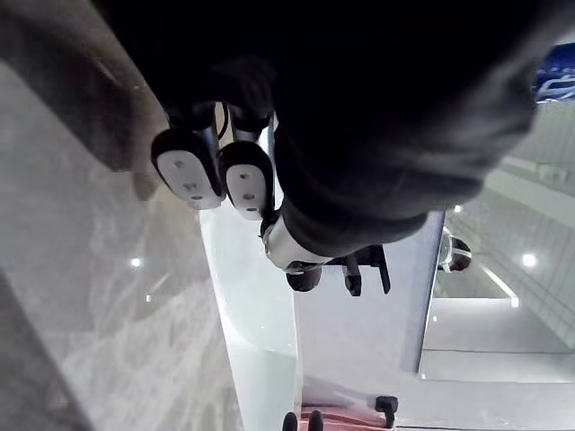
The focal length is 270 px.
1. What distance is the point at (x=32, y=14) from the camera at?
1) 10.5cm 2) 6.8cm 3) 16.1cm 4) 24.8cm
2) 6.8cm
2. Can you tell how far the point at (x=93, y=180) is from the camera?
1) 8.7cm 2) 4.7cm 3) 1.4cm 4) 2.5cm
1) 8.7cm
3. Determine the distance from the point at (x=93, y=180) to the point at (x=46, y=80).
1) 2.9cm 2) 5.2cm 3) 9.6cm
1) 2.9cm
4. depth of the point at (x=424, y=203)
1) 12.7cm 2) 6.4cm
2) 6.4cm
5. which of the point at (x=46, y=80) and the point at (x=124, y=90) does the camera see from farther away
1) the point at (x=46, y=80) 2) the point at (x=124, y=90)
2) the point at (x=124, y=90)
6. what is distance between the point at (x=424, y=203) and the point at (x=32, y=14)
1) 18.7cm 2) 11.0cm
2) 11.0cm
